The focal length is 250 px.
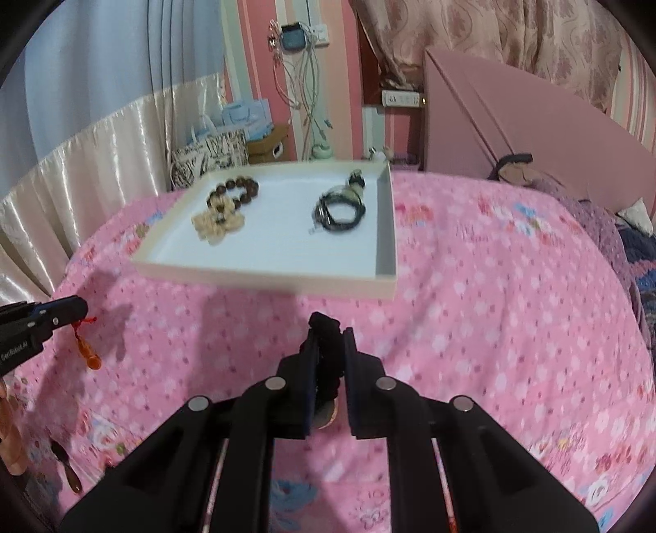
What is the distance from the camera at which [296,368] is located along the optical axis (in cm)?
8.4

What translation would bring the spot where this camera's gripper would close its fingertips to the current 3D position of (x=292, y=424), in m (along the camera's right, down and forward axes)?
(-0.011, 0.007, -0.069)

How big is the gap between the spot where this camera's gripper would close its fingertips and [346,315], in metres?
0.100

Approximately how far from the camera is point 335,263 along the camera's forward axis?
0.272 m

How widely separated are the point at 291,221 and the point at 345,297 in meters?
0.145

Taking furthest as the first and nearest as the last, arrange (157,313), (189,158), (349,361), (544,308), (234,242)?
(189,158)
(234,242)
(157,313)
(544,308)
(349,361)

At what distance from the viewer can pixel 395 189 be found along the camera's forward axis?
1.197ft

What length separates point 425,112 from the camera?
72.8 cm

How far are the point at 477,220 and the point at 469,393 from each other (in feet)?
0.735

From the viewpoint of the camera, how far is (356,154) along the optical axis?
100.0 centimetres

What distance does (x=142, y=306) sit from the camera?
0.823 ft

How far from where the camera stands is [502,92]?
60.3 centimetres

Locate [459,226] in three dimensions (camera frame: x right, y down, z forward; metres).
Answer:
(0.164, -0.053, 0.284)

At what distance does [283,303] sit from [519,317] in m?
0.238

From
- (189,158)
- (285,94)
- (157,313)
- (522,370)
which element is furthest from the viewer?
(285,94)

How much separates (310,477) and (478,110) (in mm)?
1064

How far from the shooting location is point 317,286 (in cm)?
23.1

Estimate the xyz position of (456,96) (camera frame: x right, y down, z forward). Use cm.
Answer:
(45.4, -61.2, 65.9)

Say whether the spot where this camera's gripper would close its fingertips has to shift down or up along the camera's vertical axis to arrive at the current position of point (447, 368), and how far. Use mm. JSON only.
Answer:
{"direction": "down", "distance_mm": 44}

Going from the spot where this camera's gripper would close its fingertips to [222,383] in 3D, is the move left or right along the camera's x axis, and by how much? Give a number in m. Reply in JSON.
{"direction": "left", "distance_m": 0.092}

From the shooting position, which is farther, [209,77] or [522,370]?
[209,77]

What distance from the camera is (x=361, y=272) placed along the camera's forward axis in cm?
26.1

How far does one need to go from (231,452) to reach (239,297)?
0.719 feet

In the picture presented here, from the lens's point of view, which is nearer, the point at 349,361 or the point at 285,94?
the point at 349,361

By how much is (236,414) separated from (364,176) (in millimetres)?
387

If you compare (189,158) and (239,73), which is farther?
(239,73)

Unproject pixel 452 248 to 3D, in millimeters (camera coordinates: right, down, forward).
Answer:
(141, -24, 263)
